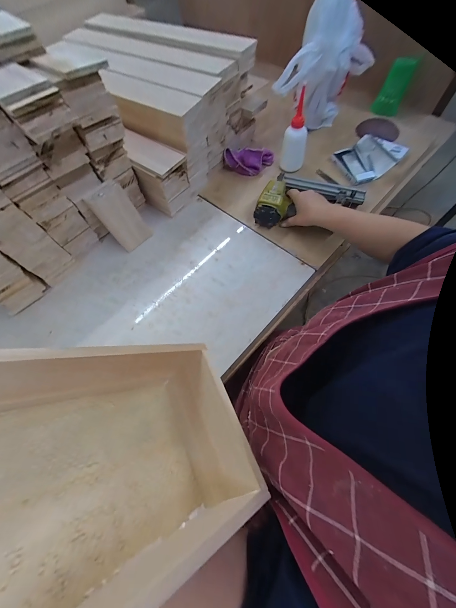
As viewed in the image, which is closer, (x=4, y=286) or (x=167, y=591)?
(x=167, y=591)

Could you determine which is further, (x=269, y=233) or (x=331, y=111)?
(x=331, y=111)

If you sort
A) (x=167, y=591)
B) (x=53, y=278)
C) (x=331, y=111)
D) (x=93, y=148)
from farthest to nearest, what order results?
(x=331, y=111)
(x=53, y=278)
(x=93, y=148)
(x=167, y=591)

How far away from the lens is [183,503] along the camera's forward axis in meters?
0.208

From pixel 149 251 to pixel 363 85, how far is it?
775 mm

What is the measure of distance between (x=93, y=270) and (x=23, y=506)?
0.480 metres

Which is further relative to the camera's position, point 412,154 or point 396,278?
point 412,154

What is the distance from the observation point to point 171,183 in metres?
0.523

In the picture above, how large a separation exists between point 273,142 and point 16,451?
0.906m

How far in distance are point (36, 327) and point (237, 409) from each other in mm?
448

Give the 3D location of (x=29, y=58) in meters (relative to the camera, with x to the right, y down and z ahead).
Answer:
(-0.331, -0.409, 0.383)

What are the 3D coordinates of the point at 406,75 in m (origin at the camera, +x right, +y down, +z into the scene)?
(0.507, -0.648, 0.653)

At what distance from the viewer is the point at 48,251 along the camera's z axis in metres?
0.475

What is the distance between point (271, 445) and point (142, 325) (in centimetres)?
34.8

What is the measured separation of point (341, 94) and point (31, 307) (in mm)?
964

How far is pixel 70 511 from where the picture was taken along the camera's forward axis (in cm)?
15.9

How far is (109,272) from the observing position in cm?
53.6

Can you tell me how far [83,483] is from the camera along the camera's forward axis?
17.3cm

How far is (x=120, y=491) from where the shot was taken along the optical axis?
18.3cm

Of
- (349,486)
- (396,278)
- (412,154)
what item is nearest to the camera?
(349,486)

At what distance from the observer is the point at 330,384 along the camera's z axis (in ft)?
0.713

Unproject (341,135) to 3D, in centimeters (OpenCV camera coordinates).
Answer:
(35.6, -52.9, 72.1)

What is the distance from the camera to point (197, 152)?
21.69 inches
